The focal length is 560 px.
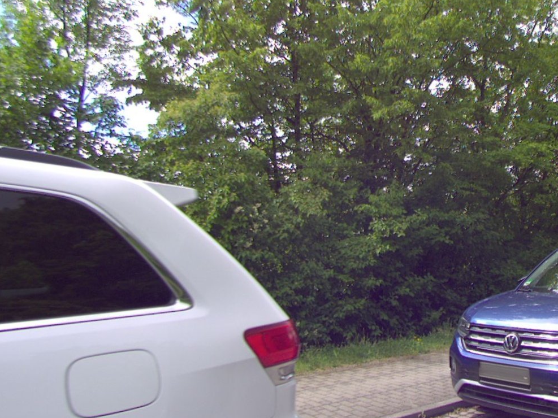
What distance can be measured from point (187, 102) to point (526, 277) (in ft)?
17.0

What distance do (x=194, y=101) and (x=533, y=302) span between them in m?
5.66

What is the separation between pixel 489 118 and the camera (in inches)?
521

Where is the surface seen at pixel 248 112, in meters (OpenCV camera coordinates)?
(-0.54, -1.77, 11.02)

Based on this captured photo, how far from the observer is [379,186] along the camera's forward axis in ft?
37.0

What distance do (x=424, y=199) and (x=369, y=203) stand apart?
94.0 inches

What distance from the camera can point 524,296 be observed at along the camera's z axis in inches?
180

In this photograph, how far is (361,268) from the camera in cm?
873

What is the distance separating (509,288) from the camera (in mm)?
5117

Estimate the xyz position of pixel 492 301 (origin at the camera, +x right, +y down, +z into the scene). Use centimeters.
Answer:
(186, 78, 466)

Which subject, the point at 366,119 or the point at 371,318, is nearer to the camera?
the point at 371,318

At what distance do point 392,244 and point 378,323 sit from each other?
1.25m

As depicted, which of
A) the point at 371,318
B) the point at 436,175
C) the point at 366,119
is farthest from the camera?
the point at 366,119

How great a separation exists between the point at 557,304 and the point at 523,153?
6207 mm

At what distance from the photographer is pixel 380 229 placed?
8.87 meters

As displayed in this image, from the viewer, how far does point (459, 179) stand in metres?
9.79

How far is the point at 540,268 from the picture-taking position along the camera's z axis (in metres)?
5.31

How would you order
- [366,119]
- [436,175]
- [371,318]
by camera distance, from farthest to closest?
[366,119], [436,175], [371,318]

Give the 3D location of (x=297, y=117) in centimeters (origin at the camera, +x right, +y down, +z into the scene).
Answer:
(41, -177, 1147)

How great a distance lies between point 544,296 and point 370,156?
7.01m

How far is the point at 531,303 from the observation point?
422 cm

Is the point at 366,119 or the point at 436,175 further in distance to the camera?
the point at 366,119
